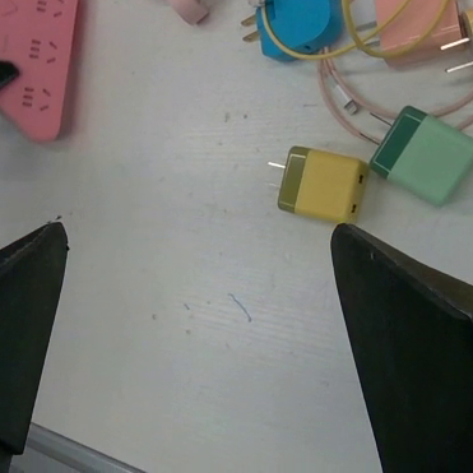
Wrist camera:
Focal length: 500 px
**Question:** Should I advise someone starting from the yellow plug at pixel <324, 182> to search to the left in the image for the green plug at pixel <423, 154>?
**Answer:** no

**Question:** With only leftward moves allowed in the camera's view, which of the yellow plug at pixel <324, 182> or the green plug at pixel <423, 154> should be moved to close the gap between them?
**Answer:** the green plug

